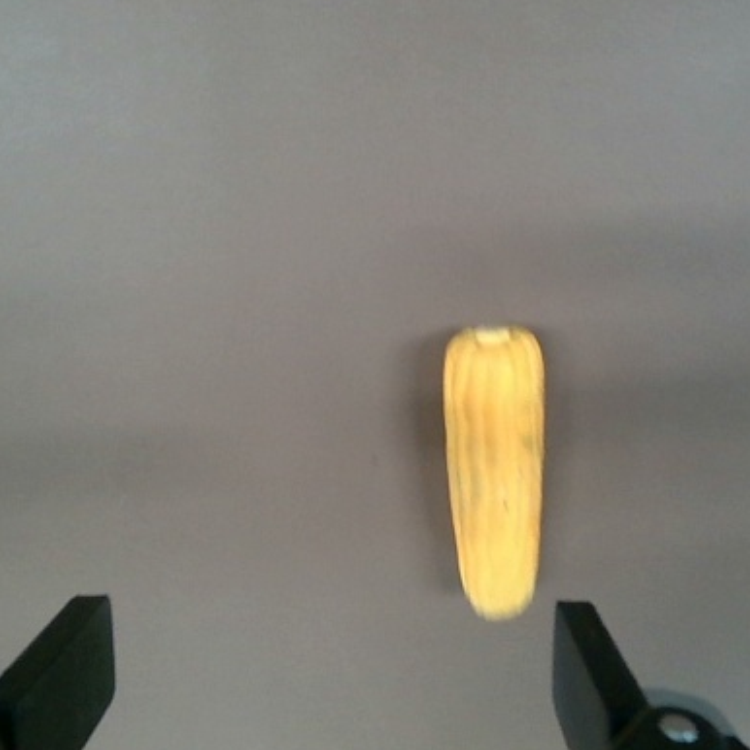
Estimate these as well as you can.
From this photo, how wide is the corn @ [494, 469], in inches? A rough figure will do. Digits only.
2
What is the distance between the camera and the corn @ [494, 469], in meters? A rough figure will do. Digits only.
0.36
